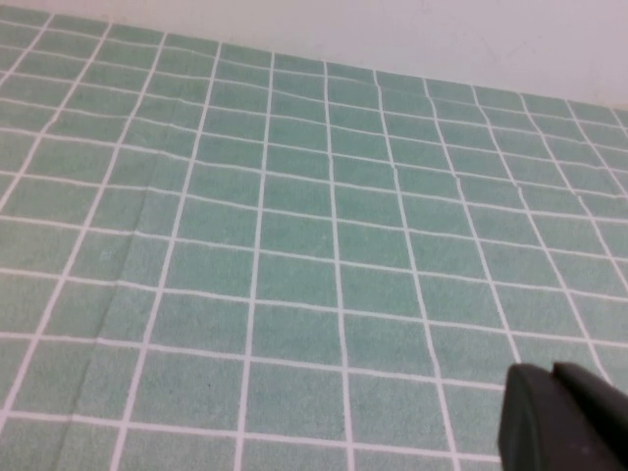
the point at (255, 68) z distance from camera = 54.7 centimeters
camera depth of the point at (166, 279) = 32.7 centimeters
the point at (466, 323) depth beyond the point at (258, 352) = 5.1 centimeters
